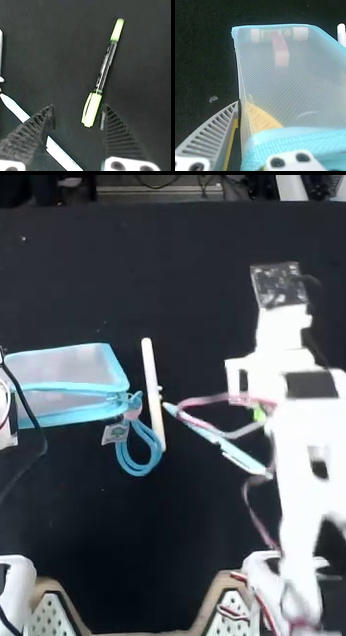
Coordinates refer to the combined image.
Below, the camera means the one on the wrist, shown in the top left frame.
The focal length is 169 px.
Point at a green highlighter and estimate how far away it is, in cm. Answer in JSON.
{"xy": [103, 72], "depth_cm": 21.2}
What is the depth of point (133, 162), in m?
0.08
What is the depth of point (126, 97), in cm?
21.5
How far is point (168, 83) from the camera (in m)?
0.21
